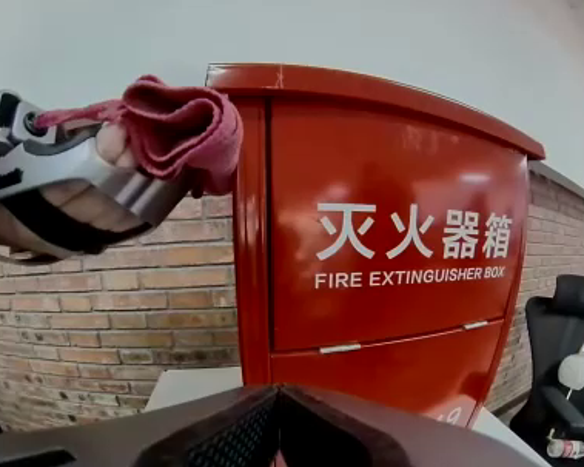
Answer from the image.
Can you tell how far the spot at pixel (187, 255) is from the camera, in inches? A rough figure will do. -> Approx. 22 inches
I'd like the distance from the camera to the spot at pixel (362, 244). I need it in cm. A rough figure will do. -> Approx. 17 centimeters
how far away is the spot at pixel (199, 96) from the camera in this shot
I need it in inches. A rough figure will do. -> Approx. 4 inches
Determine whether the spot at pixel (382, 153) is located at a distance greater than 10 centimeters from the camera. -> Yes
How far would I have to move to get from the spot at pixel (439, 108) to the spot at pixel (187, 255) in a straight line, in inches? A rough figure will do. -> Approx. 22 inches
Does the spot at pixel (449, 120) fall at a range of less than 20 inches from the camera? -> Yes
